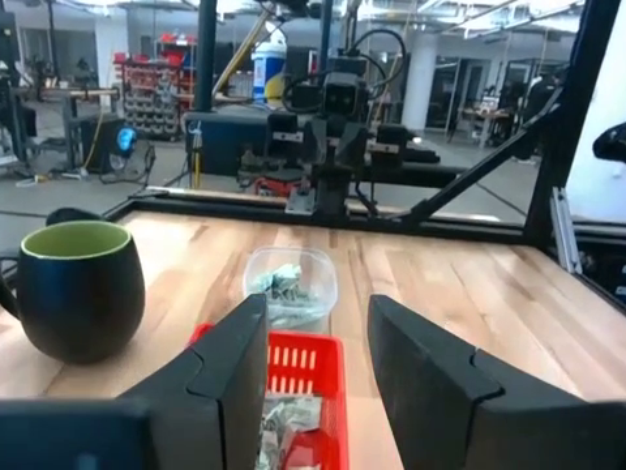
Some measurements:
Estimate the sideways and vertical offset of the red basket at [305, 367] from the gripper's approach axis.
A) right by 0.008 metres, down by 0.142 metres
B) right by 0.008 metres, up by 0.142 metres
A)
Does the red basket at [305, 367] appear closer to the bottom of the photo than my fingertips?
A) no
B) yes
B)
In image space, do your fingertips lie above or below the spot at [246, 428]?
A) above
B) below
A)
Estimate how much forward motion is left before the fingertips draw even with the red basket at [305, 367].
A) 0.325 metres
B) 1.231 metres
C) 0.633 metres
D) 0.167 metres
D)
